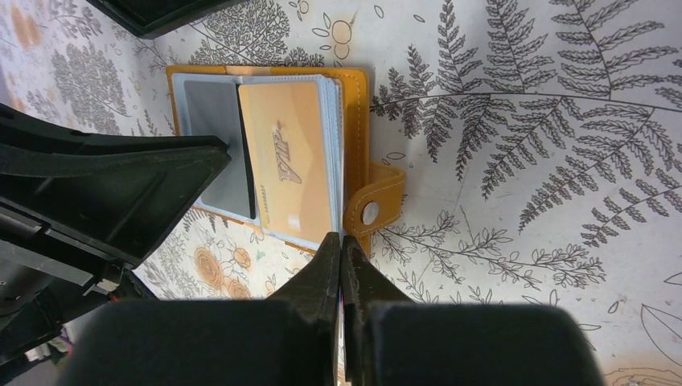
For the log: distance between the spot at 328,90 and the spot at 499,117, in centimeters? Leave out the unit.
7.2
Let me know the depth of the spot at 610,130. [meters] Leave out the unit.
0.110
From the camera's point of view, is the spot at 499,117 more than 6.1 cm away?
yes
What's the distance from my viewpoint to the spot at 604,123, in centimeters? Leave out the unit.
11.1
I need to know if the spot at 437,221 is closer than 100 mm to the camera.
no
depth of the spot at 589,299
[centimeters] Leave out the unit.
12.9
